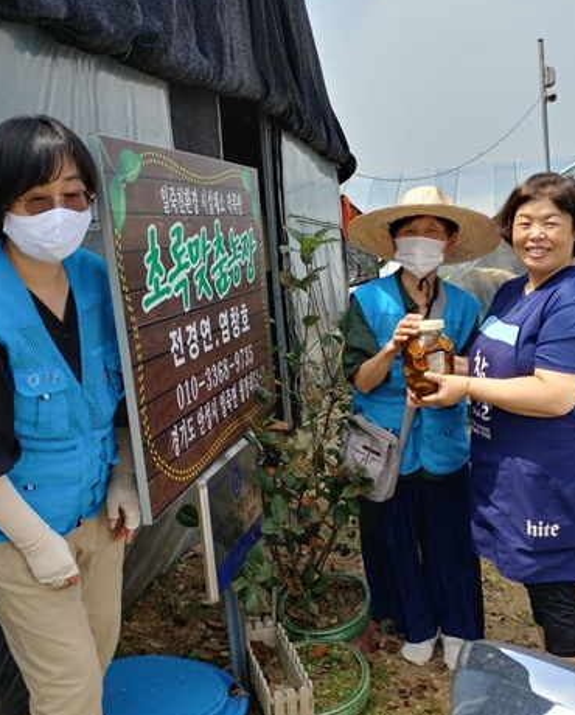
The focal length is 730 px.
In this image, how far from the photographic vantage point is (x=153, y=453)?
1.84 m

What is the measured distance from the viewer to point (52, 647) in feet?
5.66

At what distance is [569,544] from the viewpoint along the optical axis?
2.39 m

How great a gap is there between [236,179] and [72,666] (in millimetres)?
1717

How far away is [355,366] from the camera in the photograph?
2797 millimetres

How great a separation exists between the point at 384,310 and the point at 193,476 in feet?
3.56

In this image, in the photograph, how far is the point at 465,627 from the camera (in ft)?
9.91

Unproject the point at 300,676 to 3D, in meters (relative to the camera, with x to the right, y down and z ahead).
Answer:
(0.05, 1.11, 2.49)

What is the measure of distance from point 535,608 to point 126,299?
180 centimetres

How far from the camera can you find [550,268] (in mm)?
2408

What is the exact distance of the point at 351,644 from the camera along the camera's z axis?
9.73 feet

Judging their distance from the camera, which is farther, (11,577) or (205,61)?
(205,61)

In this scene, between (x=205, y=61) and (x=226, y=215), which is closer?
(x=226, y=215)

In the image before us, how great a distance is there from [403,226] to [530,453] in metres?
0.97

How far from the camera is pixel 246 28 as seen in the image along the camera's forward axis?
199 inches

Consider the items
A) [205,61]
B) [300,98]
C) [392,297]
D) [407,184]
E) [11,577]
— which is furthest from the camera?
[407,184]

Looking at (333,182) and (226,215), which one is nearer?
(226,215)

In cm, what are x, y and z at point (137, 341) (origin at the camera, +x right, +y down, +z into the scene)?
(-37, -4, 181)

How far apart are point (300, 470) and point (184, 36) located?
2330 millimetres

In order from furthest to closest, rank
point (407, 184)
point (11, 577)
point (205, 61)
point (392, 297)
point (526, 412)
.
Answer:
point (407, 184), point (205, 61), point (392, 297), point (526, 412), point (11, 577)

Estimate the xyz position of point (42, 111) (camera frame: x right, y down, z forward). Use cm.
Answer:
(-92, -92, 278)

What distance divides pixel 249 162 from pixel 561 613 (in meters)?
4.77

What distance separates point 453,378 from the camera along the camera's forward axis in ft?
8.01
